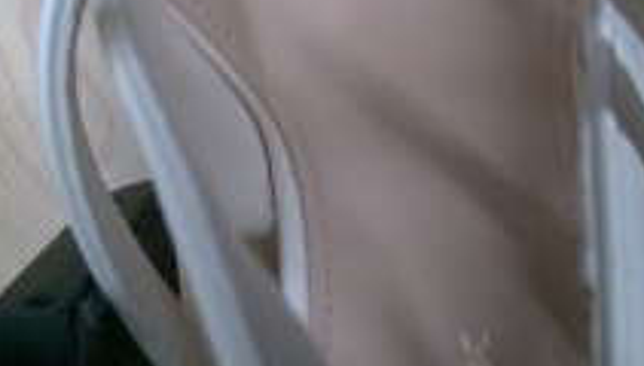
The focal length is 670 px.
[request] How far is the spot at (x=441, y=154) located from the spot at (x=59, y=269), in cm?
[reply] 5.7
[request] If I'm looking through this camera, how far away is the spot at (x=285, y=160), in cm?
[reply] 10.2
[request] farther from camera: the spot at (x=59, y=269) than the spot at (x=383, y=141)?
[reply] no
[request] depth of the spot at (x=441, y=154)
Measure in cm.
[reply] 10.2
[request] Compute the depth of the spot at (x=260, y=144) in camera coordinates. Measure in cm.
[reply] 10.1
